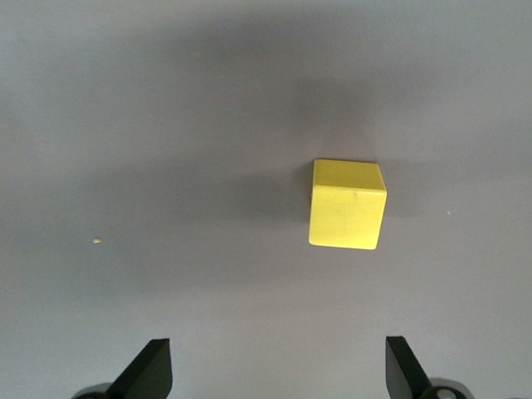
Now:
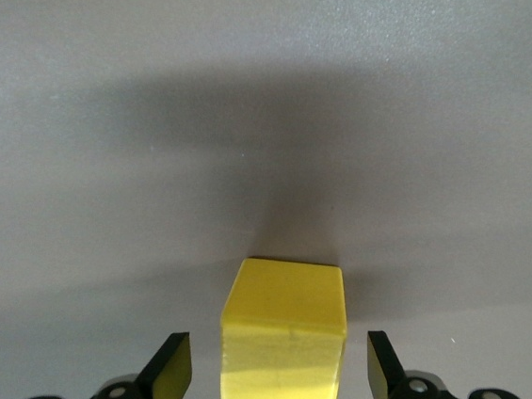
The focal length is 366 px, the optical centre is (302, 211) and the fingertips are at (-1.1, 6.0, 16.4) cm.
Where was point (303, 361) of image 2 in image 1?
[361, 213]
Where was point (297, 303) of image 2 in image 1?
[355, 180]
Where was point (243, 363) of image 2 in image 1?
[324, 215]
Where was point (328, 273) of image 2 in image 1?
[370, 166]
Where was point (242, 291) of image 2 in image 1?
[321, 174]
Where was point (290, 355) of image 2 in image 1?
[353, 209]
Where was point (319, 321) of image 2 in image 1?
[371, 188]
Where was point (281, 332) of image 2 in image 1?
[349, 194]
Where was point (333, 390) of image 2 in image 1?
[377, 230]
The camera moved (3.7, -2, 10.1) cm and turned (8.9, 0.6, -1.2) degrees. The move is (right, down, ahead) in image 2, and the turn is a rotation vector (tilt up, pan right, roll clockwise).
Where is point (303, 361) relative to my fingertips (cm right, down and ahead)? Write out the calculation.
Same point in image 1: (361, 213)
Lens distortion: small
With the camera's turn undone = (361, 213) rotated by (-8.9, -0.6, 1.2) degrees = (357, 272)
Shift in y = 272 - 361 = -89 px
Pixels from centre = 272 - 211 = 61 px
Depth = (focal length * move down - pixels from centre * move ahead) / shift = (366 * (-2) - 61 * 10.1) / (-89) = (-732 - 616.1) / (-89) = -1348.1 / (-89) = 15.1 cm
Right of the camera = (x - centre x) * depth / focal length = (303 - 302) * 15.1 / 366 = 0.0 cm
Down from the camera = (y - centre y) * depth / focal length = (361 - 211) * 15.1 / 366 = 6.2 cm
Offset = (right, down, depth) - fingertips = (0.0, 6.2, 15.1) - (-1.1, 6.0, 16.4) = (1.1, 0.2, -1.3) cm
Is that point where the fingertips would close? yes
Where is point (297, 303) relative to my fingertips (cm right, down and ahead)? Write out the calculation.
Same point in image 1: (355, 180)
Lens distortion: small
With the camera's turn undone = (355, 180) rotated by (-8.9, -0.6, 1.2) degrees = (351, 238)
Shift in y = 238 - 303 = -65 px
Pixels from centre = 238 - 211 = 27 px
Depth = (focal length * move down - pixels from centre * move ahead) / shift = (366 * (-2) - 27 * 10.1) / (-65) = (-732 - 272.7) / (-65) = -1004.7 / (-65) = 15.5 cm
Right of the camera = (x - centre x) * depth / focal length = (297 - 302) * 15.5 / 366 = -0.2 cm
Down from the camera = (y - centre y) * depth / focal length = (303 - 211) * 15.5 / 366 = 3.9 cm
Offset = (right, down, depth) - fingertips = (-0.2, 3.9, 15.5) - (-1.1, 6.0, 16.4) = (0.9, -2.1, -0.9) cm
Is that point where the fingertips would close? no
